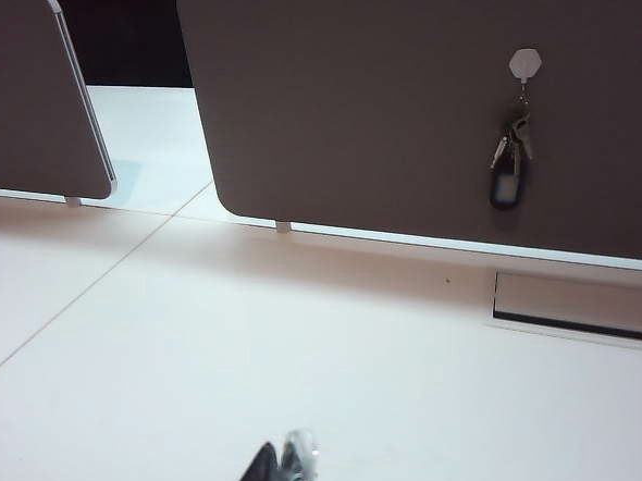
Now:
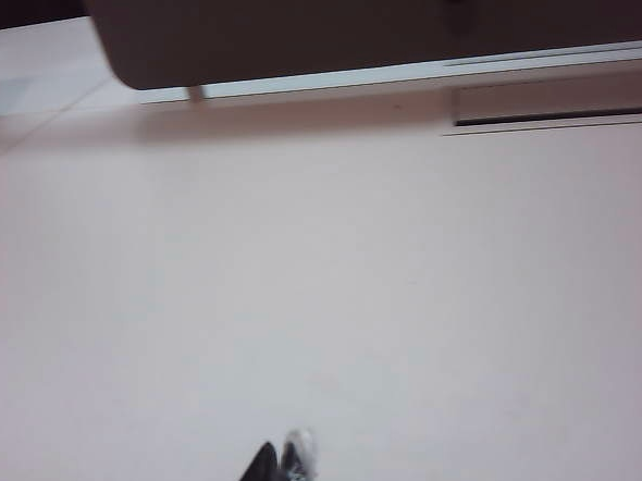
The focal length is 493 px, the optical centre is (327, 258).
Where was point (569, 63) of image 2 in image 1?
[597, 266]
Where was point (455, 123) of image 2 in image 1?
[492, 313]
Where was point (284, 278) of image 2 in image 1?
[346, 452]
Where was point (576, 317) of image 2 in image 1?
out of view
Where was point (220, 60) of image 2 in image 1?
[307, 209]
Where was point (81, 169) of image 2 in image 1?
[188, 292]
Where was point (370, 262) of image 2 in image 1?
[412, 452]
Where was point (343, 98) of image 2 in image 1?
[403, 259]
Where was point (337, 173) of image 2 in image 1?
[393, 348]
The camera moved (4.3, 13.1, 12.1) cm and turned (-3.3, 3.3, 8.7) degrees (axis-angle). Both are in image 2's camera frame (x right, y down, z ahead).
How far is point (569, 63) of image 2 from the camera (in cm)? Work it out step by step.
Same point in image 1: (597, 266)
Lens distortion: small
Without the rotation = (597, 266) rotated by (3.3, -3.3, -8.7) degrees = (558, 200)
Shift in y = 200 - 63 = 137 px
Pixels from centre = 200 - 258 = -58 px
Depth = (focal length · move down - pixels from centre · move ahead) / shift = (493 · 13.1 - (-58) · 12.1) / 137 = (6458.3 - (-701.8)) / 137 = 7160.1 / 137 = 52.3 cm
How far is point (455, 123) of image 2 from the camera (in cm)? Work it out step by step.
Same point in image 1: (492, 313)
Lens distortion: small
Without the rotation = (492, 313) rotated by (3.3, -3.3, -8.7) degrees = (465, 261)
Shift in y = 261 - 123 = 138 px
Pixels from centre = 261 - 258 = 3 px
Depth = (focal length · move down - pixels from centre · move ahead) / shift = (493 · 13.1 - 3 · 12.1) / 138 = (6458.3 - 36.3) / 138 = 6422 / 138 = 46.5 cm
